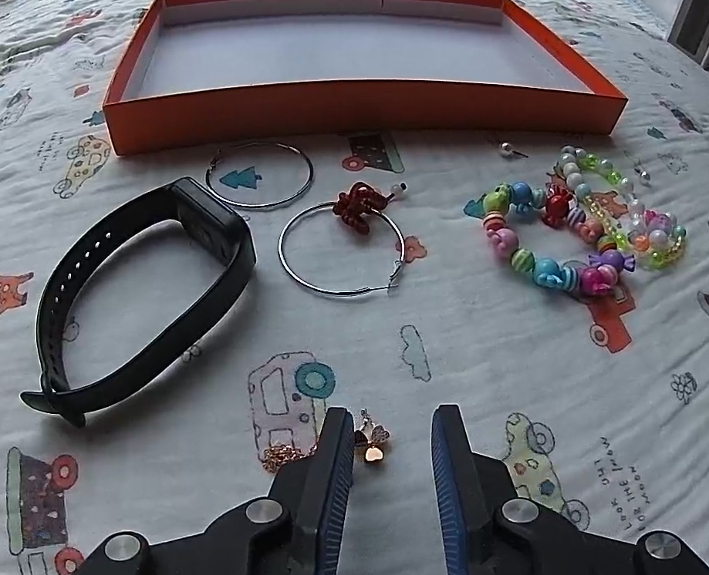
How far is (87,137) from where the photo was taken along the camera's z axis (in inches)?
8.94

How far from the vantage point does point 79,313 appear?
6.22 inches

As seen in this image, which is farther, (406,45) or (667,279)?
(406,45)

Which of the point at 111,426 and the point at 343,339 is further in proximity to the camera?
the point at 343,339

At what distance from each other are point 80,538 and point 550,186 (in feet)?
0.82

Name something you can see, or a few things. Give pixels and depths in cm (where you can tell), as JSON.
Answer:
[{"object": "orange tray", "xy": [362, 111], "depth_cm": 22.9}, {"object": "red charm", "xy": [359, 210], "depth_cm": 19.0}, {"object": "cartoon-print quilt", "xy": [162, 531]}, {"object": "butterfly pendant", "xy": [372, 442], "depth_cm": 13.6}]

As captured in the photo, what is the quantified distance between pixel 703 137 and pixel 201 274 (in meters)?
0.39

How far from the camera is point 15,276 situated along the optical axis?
166 millimetres

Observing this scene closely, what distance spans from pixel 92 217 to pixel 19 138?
112mm

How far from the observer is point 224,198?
0.20m

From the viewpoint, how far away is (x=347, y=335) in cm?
16.1

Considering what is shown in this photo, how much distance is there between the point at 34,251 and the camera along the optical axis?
17.5 cm

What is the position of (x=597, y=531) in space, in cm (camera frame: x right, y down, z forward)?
(7.4, 7.6, 11.8)

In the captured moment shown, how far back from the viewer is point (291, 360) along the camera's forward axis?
15.4 centimetres

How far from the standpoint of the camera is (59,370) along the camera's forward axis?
0.14 meters

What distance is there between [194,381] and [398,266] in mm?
86

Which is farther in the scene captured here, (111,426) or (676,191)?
(676,191)

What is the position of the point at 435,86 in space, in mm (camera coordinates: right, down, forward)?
(40, -102, 223)
